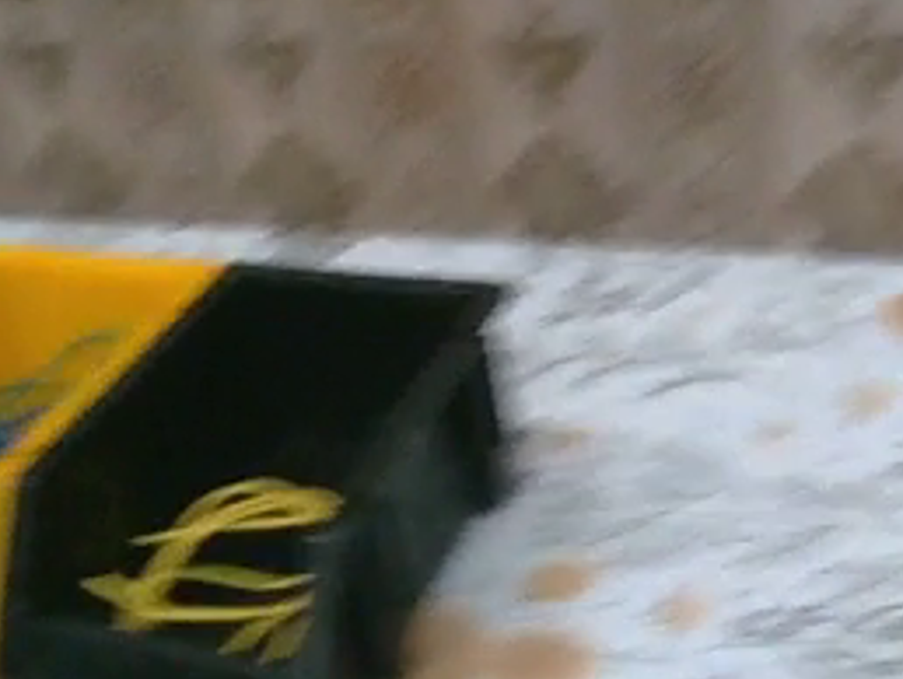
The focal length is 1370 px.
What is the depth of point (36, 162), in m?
0.76
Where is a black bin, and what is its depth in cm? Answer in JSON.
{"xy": [323, 379], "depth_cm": 53.6}
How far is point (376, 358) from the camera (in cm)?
51.9
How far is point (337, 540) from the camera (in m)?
0.39
